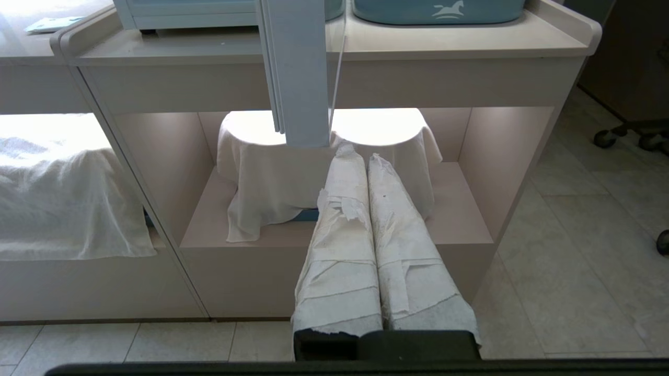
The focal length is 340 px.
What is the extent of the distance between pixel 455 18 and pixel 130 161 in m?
0.699

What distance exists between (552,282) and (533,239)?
0.193 m

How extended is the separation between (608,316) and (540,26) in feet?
3.629

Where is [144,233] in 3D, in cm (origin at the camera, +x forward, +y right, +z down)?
(88.2, -50.1, 11.9)

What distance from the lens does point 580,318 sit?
117.1cm

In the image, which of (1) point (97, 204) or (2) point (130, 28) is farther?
(1) point (97, 204)

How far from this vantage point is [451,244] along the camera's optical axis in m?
0.883

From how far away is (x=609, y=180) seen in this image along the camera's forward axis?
163.5cm

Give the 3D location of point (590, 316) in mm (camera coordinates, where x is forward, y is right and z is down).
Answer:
(1176, 892, 454)

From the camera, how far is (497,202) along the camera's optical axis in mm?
855

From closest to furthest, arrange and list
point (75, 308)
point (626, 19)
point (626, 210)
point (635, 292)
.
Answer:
point (75, 308)
point (635, 292)
point (626, 210)
point (626, 19)

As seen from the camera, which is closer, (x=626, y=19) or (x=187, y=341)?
(x=187, y=341)

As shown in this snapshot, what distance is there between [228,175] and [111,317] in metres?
0.668

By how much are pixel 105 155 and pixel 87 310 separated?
589 millimetres

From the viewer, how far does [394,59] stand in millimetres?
544

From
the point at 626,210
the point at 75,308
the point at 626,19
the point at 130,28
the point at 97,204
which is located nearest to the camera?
the point at 130,28

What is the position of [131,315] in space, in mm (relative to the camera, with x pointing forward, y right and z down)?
(1107, -675, 423)

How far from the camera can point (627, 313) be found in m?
1.186

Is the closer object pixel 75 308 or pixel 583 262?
pixel 75 308

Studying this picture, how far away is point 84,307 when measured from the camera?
1068 mm

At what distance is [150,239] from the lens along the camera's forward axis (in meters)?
0.885

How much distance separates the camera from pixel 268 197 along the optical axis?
2.830ft

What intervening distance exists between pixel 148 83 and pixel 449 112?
0.802m
